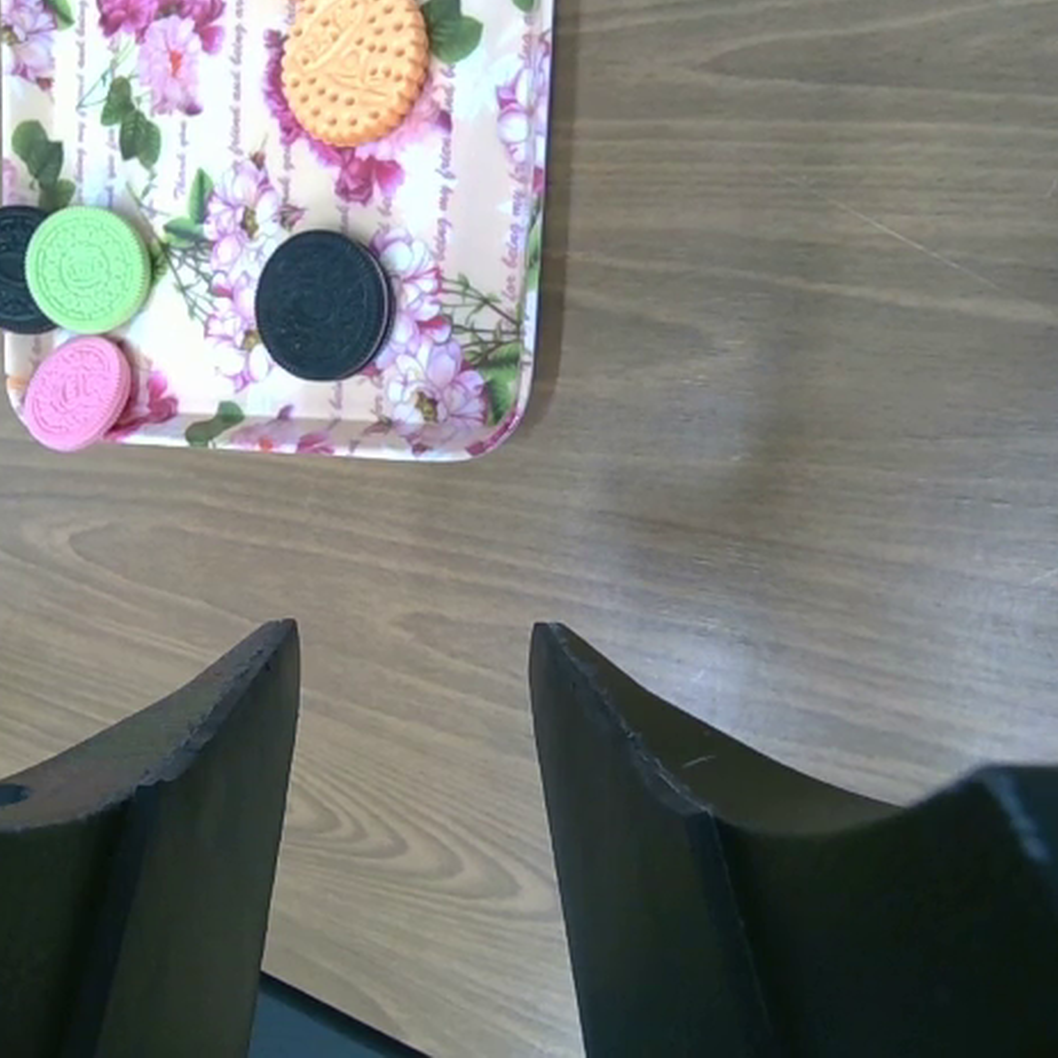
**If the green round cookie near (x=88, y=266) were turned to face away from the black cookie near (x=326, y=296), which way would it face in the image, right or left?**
left

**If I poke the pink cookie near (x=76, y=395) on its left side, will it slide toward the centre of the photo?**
yes

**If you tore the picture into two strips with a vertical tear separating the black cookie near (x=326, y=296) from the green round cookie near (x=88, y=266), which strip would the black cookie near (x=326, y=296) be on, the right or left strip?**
right

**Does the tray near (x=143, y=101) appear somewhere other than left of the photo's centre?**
no

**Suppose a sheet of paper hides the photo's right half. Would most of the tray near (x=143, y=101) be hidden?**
no

